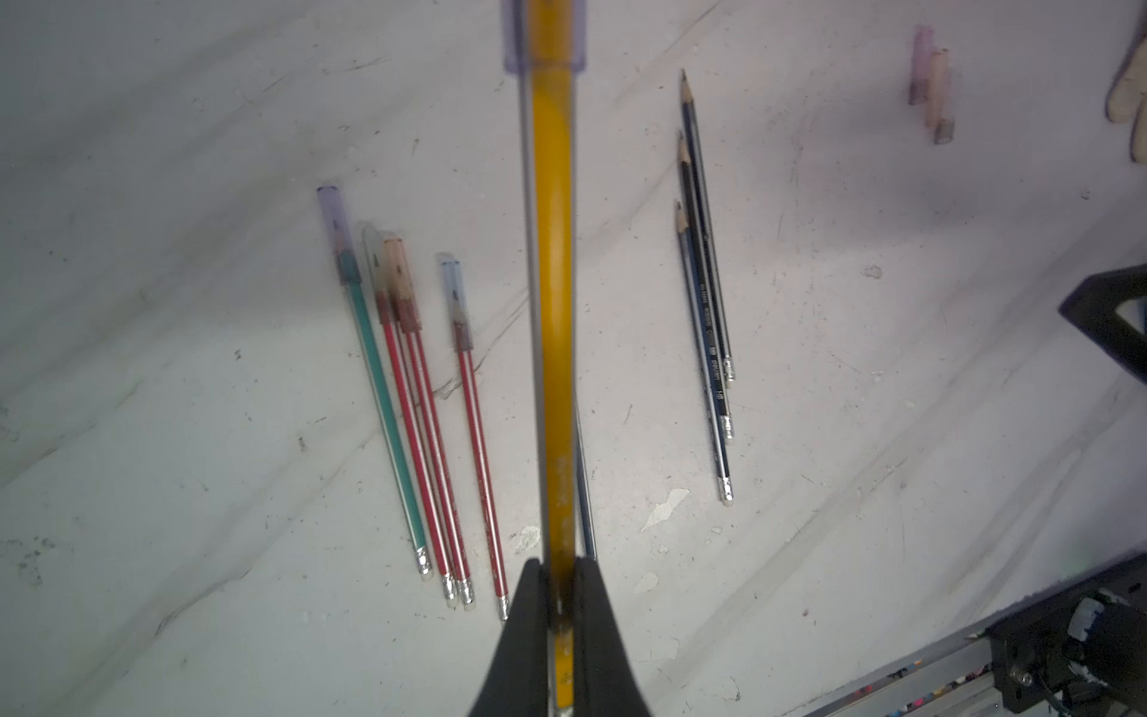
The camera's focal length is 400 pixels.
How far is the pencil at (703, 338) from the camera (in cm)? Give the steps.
True span ~ 18.2 cm
Opposite edges: (682, 208), (730, 503)
Apparent span = sqrt((730 - 682)**2 + (503 - 208)**2) = 299 px
Depth = focal length * true span / apparent span = 400 * 18.2 / 299 = 24.3 cm
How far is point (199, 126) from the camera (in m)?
0.197
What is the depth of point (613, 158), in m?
0.243
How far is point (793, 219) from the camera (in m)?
0.272
